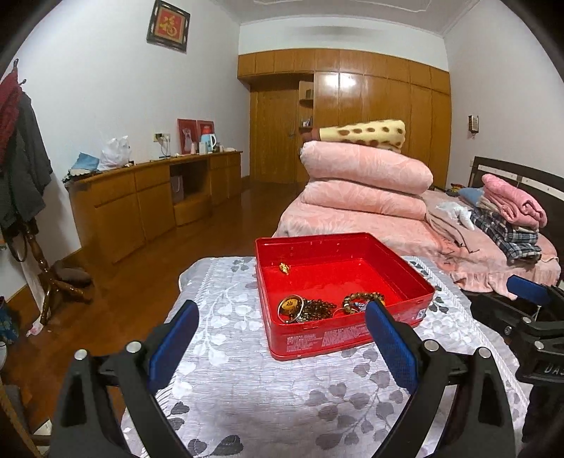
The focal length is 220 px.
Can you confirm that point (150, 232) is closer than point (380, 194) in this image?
No

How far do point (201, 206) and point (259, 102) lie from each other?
2.67 m

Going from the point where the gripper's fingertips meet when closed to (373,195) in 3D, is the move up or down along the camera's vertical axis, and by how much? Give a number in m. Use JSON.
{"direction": "up", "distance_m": 0.240}

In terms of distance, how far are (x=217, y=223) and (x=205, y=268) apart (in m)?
1.62

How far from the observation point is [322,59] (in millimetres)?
2456

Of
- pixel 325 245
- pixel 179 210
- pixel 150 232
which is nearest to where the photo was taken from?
pixel 325 245

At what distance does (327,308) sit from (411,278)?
0.16 meters

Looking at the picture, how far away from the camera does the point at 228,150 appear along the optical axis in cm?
250.8

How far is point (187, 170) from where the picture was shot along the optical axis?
6.752 feet

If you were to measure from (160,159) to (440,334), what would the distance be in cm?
191.6

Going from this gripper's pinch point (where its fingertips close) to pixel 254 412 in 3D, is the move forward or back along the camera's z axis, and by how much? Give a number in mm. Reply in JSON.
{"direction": "forward", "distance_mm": 42}

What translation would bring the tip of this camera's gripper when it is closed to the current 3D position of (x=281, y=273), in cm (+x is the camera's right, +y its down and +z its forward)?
(-0.1, 3.0, 29.3)

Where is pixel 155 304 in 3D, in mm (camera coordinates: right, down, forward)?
(-663, 339, 959)

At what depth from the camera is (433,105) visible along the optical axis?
2.27 metres

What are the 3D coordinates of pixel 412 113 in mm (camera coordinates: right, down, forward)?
(1987, -1935, 2442)

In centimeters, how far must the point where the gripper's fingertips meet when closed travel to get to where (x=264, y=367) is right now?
15.7

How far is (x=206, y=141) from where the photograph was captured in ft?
6.79

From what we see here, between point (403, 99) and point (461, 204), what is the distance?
2052 mm

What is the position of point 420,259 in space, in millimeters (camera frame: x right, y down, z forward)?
(352, 50, 471)

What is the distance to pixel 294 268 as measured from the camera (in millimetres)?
439

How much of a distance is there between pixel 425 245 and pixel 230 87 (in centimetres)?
351.6

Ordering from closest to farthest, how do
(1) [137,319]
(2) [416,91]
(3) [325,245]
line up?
(3) [325,245] → (1) [137,319] → (2) [416,91]

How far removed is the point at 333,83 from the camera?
259.7cm

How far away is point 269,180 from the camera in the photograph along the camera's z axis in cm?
396.0

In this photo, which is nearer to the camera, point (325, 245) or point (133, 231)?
point (325, 245)

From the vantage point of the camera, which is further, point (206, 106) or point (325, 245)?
point (206, 106)

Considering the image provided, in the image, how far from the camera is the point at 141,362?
0.198 ft
